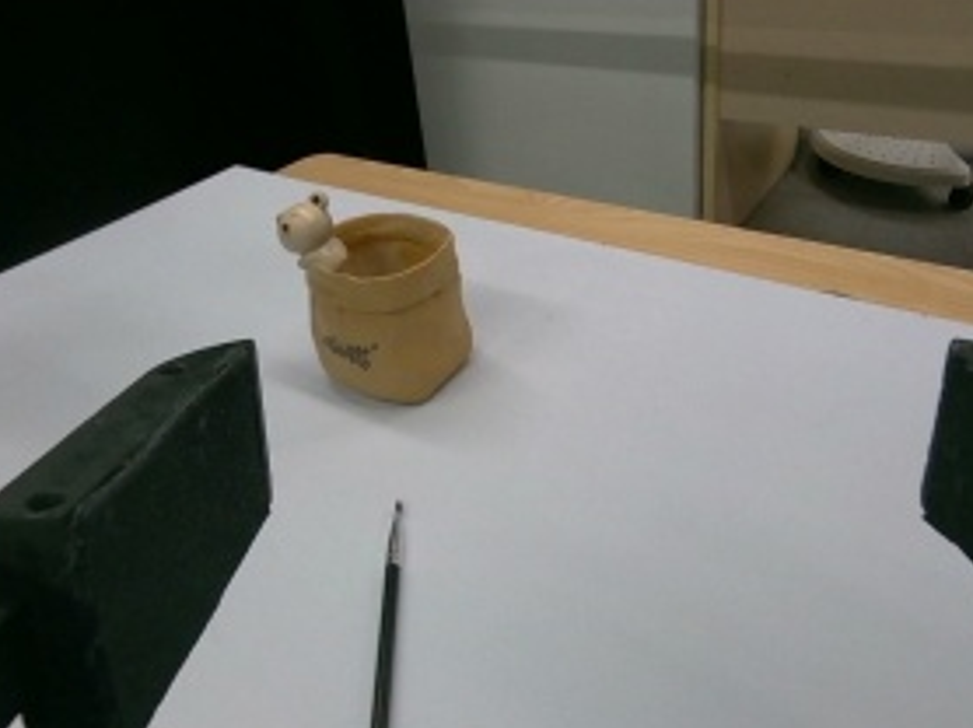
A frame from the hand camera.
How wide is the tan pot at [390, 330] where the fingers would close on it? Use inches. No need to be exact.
The real width of the tan pot at [390, 330] is roughly 3 in.

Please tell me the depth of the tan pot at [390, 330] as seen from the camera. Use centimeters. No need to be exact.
The distance between the lens and the tan pot at [390, 330] is 37 cm.

